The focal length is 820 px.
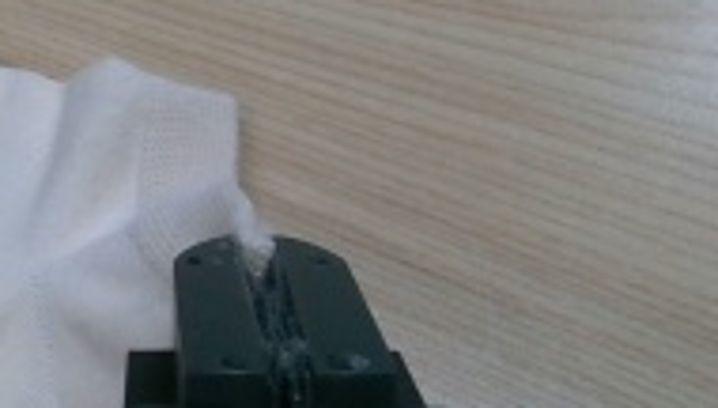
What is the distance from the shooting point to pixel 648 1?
17.5 cm

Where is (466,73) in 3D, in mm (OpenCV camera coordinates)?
(19, -24, 165)

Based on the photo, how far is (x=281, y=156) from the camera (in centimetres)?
15.3

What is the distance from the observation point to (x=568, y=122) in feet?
0.52

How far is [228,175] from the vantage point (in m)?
0.14

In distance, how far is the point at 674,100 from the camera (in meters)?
0.16

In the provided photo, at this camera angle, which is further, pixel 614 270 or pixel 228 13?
pixel 228 13

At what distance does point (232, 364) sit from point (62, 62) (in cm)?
11.1

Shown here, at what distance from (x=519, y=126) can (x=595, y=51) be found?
0.02m

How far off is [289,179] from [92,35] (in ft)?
0.18

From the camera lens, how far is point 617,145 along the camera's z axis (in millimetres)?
156

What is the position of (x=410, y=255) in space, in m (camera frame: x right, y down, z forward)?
(0.008, 0.009, 0.143)

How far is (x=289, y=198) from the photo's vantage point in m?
0.15

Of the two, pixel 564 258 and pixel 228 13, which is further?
pixel 228 13

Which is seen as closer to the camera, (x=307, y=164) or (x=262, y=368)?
(x=262, y=368)

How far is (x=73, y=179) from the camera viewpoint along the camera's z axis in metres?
0.14

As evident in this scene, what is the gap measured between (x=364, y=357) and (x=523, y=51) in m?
0.10

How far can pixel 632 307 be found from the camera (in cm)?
13.9

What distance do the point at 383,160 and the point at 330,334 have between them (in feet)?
0.24

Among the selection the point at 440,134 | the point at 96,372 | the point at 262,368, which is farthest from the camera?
the point at 440,134

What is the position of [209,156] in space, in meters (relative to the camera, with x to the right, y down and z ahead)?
(-0.026, -0.008, 0.142)

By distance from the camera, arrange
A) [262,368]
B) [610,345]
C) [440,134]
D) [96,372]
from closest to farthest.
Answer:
[262,368]
[96,372]
[610,345]
[440,134]

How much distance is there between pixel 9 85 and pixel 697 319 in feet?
0.43
